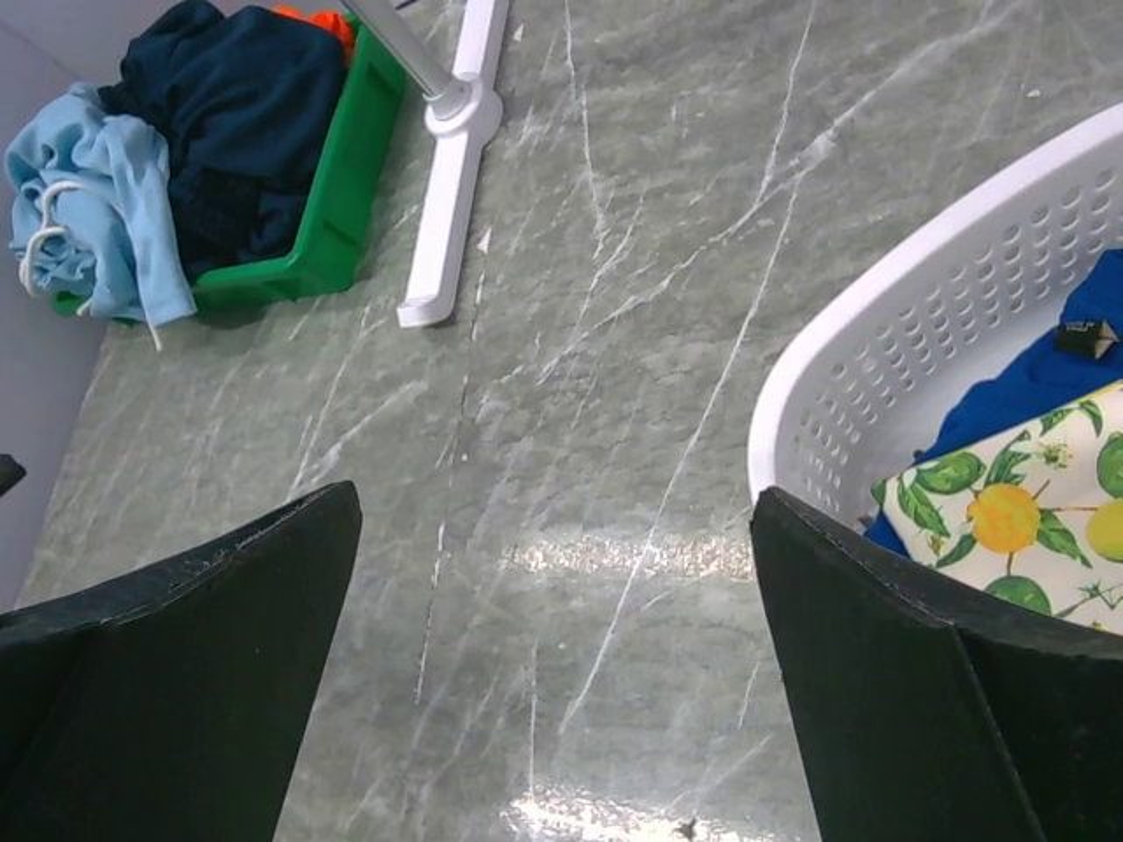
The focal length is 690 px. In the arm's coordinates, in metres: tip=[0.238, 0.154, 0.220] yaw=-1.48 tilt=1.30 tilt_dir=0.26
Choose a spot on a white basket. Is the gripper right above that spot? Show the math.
White basket: at (860, 393)
Spot straight below the gripper: (792, 604)
Gap right in the picture ≈ 0.048 m
Gap up in the picture ≈ 0.080 m
Picture right, in the arm's axes = (cos(yaw), sin(yaw)) = (cos(-1.48), sin(-1.48)) = (0.091, -0.996)
Picture up, in the arm's axes = (-sin(yaw), cos(yaw)) = (0.996, 0.091)
Move = gap right * picture right + gap up * picture up = 0.048 * (0.091, -0.996) + 0.080 * (0.996, 0.091) = (0.084, -0.041) m
Goal = tip + move = (0.238, 0.154) + (0.084, -0.041) = (0.322, 0.113) m
Length of the move = sqrt(0.084^2 + (-0.041)^2) = 0.093 m
Lined up (within 0.02 m)? 0.093 >= 0.02, so no
